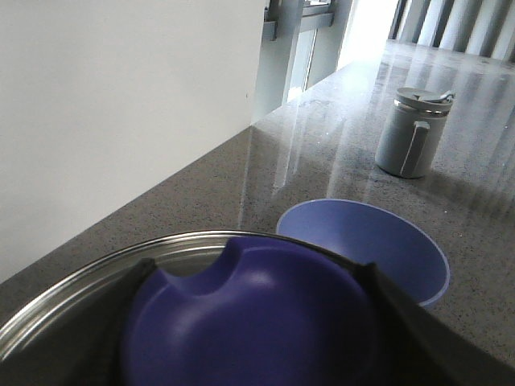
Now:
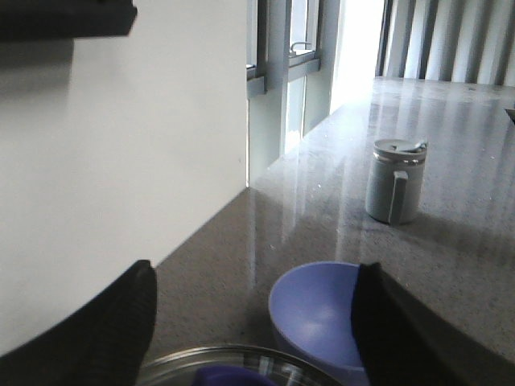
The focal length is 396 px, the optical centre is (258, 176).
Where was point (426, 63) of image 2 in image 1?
[441, 33]
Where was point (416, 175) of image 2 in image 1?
[437, 128]
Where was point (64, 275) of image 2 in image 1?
[46, 178]
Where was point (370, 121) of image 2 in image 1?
[379, 79]
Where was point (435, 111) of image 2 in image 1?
[448, 78]
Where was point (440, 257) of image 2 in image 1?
[451, 214]
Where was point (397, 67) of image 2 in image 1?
[412, 33]
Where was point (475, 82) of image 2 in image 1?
[489, 56]
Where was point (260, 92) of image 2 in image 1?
[269, 37]
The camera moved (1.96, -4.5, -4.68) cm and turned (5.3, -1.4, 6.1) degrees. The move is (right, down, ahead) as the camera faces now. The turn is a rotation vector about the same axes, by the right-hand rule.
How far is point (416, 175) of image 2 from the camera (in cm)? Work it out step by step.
Same point in image 1: (437, 128)
Lens distortion: small
Without the rotation = (437, 128) rotated by (-5.3, 1.4, -6.1) degrees = (443, 145)
Disparity in y = 145 − 175 = -30 px
Pixels from centre = 145 − 176 = -31 px
Depth = (focal length × move down − pixels from centre × move ahead) ÷ disparity = (396 × (-4.5) − (-31) × (-4.68)) ÷ (-30) = (-1782 − 145.08) ÷ (-30) = -1927.08 ÷ (-30) = 64.2 cm
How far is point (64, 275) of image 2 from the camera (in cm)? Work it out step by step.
Same point in image 1: (46, 178)
Lens distortion: small
Without the rotation = (46, 178) rotated by (-5.3, 1.4, -6.1) degrees = (60, 236)
Disparity in y = 236 − 275 = -39 px
Pixels from centre = 236 − 176 = 60 px
Depth = (focal length × move down − pixels from centre × move ahead) ÷ disparity = (396 × (-4.5) − 60 × (-4.68)) ÷ (-39) = (-1782 − (-280.8)) ÷ (-39) = -1501.2 ÷ (-39) = 38.5 cm
